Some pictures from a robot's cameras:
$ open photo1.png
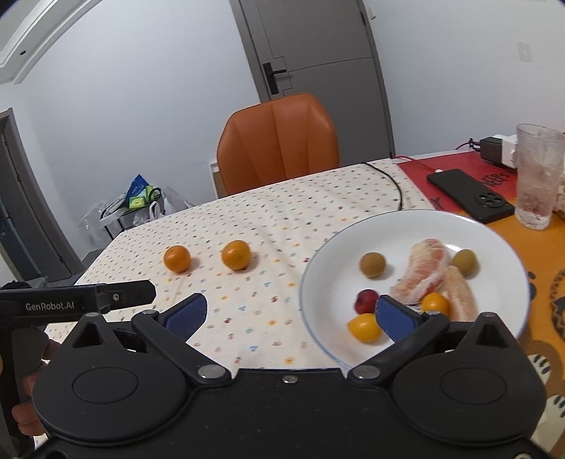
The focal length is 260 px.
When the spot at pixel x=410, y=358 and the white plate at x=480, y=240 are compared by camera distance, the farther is the white plate at x=480, y=240.
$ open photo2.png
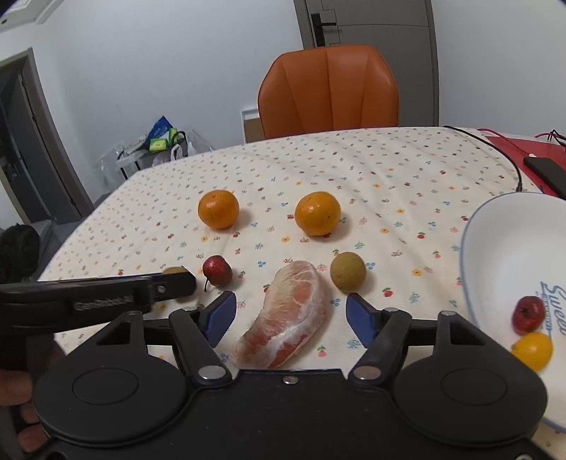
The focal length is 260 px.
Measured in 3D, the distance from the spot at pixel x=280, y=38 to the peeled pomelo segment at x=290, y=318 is 180.8 cm.
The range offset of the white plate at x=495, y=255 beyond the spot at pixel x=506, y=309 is 2.5 cm.
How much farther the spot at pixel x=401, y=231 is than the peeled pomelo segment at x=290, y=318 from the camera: 6.6 cm.
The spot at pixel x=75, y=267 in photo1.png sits 220.8 cm from the camera.
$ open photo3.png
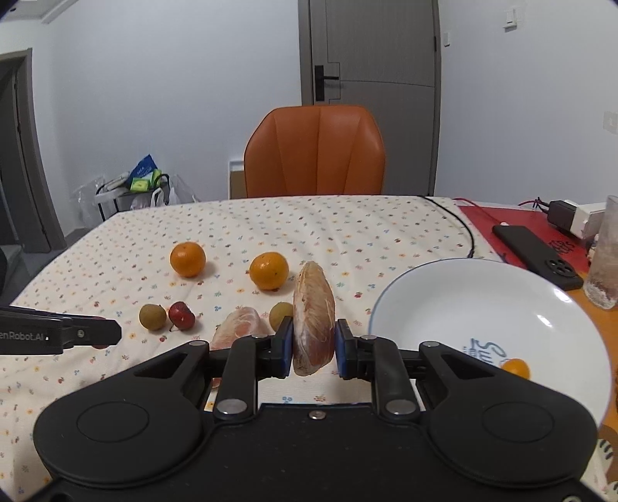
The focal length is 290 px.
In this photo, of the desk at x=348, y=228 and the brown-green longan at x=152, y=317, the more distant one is the desk.
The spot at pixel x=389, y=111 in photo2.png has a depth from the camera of 72.3 cm.
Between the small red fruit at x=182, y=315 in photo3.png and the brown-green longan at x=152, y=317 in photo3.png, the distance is 3.3 cm.
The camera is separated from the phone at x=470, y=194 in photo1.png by 32.9 cm.
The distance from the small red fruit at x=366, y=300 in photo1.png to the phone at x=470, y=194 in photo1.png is 26.6 cm.
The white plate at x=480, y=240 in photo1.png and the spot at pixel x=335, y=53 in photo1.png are 179.7 cm apart.
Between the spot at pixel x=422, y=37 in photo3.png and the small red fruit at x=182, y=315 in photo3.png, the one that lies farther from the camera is the spot at pixel x=422, y=37 in photo3.png.
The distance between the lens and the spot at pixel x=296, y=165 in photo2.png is 36.0 cm.
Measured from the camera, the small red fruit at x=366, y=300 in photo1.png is 21.3 cm away.
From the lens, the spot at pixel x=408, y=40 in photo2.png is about 124.8 cm away.
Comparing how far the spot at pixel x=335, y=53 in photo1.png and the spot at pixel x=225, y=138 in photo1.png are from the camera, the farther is the spot at pixel x=335, y=53 in photo1.png.
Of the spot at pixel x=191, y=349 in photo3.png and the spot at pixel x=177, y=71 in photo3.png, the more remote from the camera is the spot at pixel x=177, y=71 in photo3.png.
